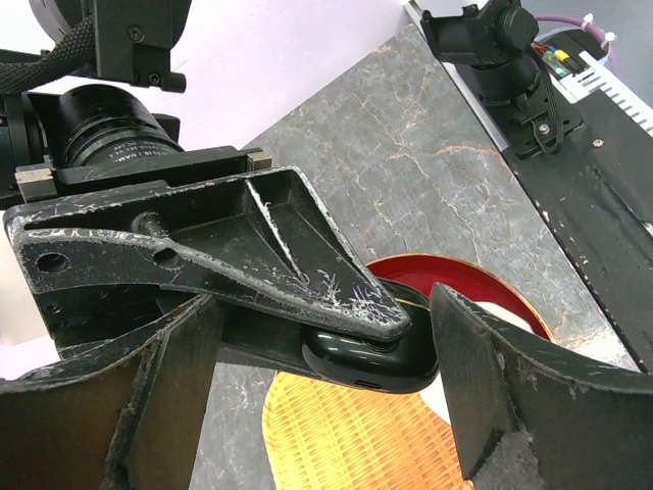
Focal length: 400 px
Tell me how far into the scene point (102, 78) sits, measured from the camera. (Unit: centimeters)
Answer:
17.1 centimeters
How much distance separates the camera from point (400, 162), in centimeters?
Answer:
52.8 centimeters
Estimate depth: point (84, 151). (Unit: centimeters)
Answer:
16.9 centimeters
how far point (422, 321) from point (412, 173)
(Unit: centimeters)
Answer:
38.8 centimeters
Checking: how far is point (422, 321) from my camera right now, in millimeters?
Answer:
145 millimeters
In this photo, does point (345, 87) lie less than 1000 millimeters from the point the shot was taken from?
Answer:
Yes
